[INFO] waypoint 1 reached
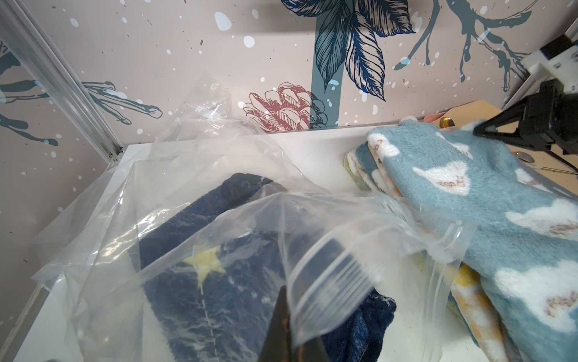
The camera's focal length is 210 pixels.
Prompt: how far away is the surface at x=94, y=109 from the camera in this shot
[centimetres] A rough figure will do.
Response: 49 cm.

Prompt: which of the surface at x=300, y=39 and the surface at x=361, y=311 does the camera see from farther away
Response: Probably the surface at x=300, y=39.

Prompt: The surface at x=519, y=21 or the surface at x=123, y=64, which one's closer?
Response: The surface at x=123, y=64, by the look of it.

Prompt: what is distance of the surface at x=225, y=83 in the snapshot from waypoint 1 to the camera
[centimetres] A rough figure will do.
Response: Somewhere near 51 cm.

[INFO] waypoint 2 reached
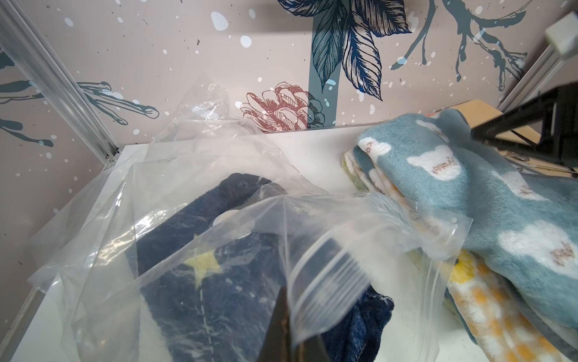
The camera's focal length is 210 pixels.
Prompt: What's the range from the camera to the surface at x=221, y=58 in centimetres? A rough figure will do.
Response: The surface at x=221, y=58 sits about 47 cm away.

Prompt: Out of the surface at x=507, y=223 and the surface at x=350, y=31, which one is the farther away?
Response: The surface at x=350, y=31 is the more distant one.

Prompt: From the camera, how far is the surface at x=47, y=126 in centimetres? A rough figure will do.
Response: Roughly 42 cm.

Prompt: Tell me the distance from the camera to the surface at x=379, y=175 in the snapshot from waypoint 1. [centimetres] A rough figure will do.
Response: It's 36 cm away.

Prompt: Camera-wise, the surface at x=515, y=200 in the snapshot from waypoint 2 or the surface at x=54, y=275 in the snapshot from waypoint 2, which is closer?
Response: Looks like the surface at x=515, y=200 in the snapshot from waypoint 2.

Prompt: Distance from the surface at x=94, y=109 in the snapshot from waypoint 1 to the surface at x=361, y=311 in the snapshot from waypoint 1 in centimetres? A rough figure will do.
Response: ~68 cm

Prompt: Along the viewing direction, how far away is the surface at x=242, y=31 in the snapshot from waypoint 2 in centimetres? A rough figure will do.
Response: The surface at x=242, y=31 in the snapshot from waypoint 2 sits about 44 cm away.

